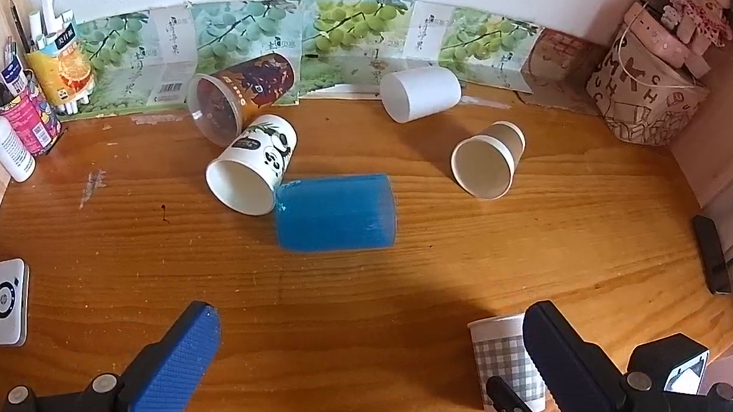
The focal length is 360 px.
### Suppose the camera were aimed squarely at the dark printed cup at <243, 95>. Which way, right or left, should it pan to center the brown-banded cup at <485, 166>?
right

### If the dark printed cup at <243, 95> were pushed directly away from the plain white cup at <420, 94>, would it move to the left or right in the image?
left

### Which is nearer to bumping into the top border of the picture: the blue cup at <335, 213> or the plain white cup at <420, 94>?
the plain white cup

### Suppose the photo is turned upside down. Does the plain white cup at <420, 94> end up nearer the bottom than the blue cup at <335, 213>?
yes

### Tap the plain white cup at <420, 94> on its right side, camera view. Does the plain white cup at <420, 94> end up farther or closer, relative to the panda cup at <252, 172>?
closer

